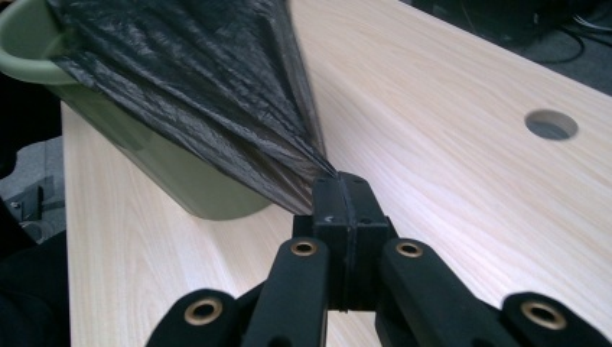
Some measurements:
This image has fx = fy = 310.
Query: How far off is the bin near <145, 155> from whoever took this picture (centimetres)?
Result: 24.0 cm
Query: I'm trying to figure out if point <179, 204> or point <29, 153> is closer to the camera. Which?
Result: point <179, 204>
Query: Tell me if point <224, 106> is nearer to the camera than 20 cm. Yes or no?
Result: yes
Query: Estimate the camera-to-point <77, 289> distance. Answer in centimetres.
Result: 30.1 cm
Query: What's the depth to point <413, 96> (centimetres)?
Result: 40.5 cm
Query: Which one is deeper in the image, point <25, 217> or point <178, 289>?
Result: point <25, 217>
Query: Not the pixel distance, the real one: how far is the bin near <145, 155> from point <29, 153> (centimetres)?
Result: 174.5 cm
